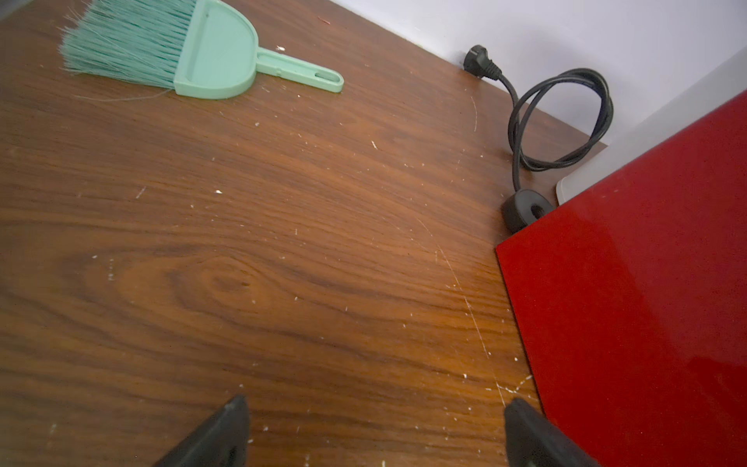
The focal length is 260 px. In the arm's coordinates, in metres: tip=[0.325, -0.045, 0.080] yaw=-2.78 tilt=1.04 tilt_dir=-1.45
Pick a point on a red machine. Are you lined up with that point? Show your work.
Red machine: at (647, 283)
Where the gripper would land, going straight down: (329, 397)
Offset right in the picture ~ 0.157 m
Offset up in the picture ~ 0.052 m
Picture right, in the arm's axes = (cos(yaw), sin(yaw)) = (cos(-2.78), sin(-2.78)) = (-0.935, -0.354)
Picture up, in the arm's axes = (-sin(yaw), cos(yaw)) = (0.354, -0.935)
Move = offset right * picture right + offset up * picture up = 0.157 * (-0.935, -0.354) + 0.052 * (0.354, -0.935) = (-0.128, -0.104) m
Target = tip + move = (0.325, -0.045) + (-0.128, -0.104) = (0.197, -0.149) m
Length of the move = sqrt((-0.128)**2 + (-0.104)**2) = 0.165 m
Lined up (within 0.02 m)? 0.165 >= 0.02, so no
